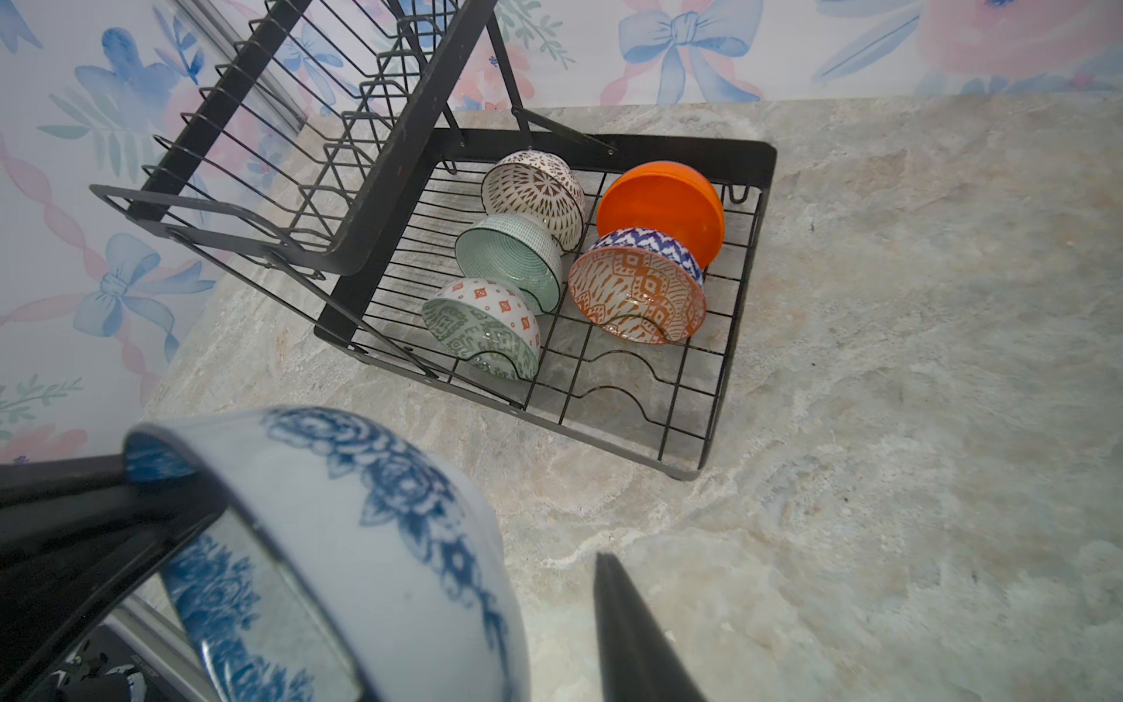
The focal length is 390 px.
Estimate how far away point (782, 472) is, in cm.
31.7
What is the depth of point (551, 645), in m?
0.32
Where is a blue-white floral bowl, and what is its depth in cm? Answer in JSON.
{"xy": [442, 618], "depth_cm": 5.8}
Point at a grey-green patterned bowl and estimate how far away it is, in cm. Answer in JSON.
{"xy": [477, 303], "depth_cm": 31.5}
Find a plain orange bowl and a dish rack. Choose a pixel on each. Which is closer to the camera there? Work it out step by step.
Plain orange bowl: pixel (661, 196), depth: about 34.7 cm
Dish rack: pixel (360, 215), depth: about 19.9 cm
Comparison: 19.9 < 34.7
Closer to the camera: dish rack
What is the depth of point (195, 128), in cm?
28.4
